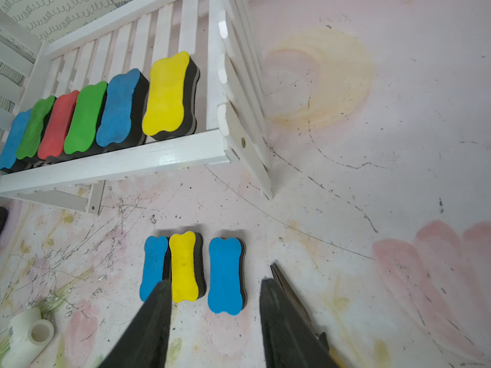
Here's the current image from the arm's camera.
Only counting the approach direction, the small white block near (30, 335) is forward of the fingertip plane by 108 millimeters.
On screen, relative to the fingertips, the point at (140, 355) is lower.
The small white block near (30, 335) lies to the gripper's left.
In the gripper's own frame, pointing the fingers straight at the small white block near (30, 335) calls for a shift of 248 millimeters left and 238 millimeters down.
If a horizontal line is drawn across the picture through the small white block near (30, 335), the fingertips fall above it.
